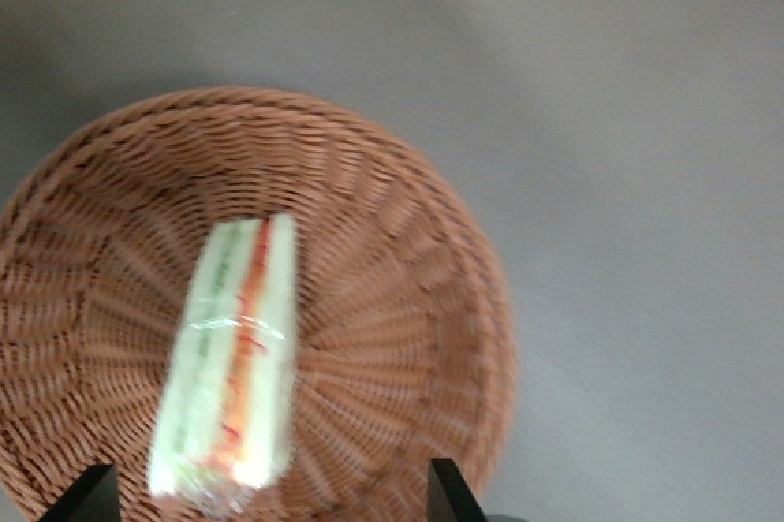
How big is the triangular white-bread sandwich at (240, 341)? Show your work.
Physical size ≈ 15.1 cm
Endpoints: (209, 512), (263, 220)
Size in pixels = √((263 − 209)² + (512 − 220)²) = 297 px
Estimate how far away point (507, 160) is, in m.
0.32
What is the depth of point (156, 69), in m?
0.31
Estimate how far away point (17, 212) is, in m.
0.27
